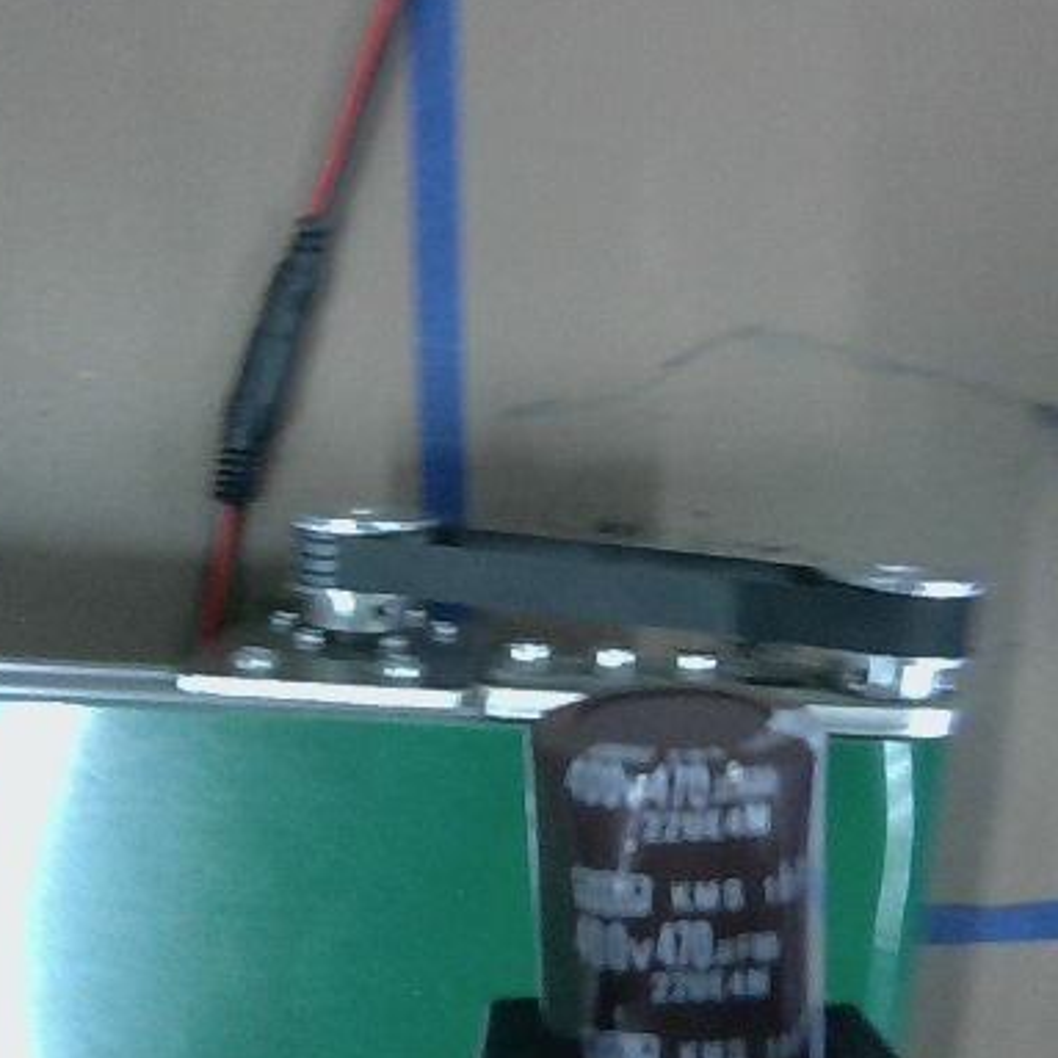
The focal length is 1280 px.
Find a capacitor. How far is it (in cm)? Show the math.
Position in the image: (678, 796)
Edges: (542, 973), (819, 973)
Apparent span = 819 − 542 = 277 px
Real span ≈ 3.0 cm
Depth = focal length × real span ÷ apparent span = 1280 × 3.0 ÷ 277 = 13.9 cm
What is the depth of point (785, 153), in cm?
26.8
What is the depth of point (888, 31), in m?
0.265
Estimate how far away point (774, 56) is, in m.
0.265
